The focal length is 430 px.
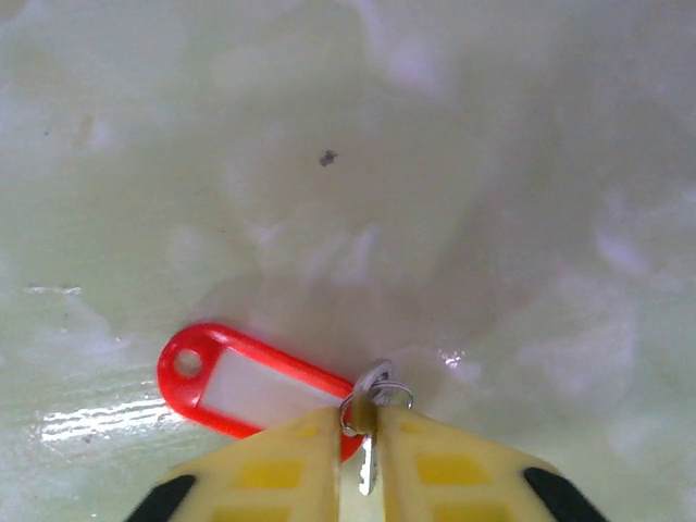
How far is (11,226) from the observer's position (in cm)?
8.5

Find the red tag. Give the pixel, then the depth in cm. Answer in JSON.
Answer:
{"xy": [245, 381], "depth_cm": 9.5}

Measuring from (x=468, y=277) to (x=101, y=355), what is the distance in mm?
82

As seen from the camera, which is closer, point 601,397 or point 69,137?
point 69,137

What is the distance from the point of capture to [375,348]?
97 mm

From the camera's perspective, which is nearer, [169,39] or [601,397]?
[169,39]

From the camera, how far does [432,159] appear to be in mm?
90

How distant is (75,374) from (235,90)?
2.76 inches

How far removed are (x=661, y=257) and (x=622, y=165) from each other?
0.02m

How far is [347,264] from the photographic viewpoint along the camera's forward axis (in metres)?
0.09

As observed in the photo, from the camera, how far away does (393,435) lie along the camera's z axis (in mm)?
76

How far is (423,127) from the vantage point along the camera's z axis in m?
0.09

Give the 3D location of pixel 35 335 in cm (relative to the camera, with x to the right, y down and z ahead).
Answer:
(-6.7, 1.6, 8.9)

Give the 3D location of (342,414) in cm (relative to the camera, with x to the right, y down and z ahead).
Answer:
(-0.2, 3.4, 9.4)

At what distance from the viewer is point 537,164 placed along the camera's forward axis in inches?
3.62

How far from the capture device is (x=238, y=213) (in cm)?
8.8

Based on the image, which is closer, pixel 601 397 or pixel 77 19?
pixel 77 19
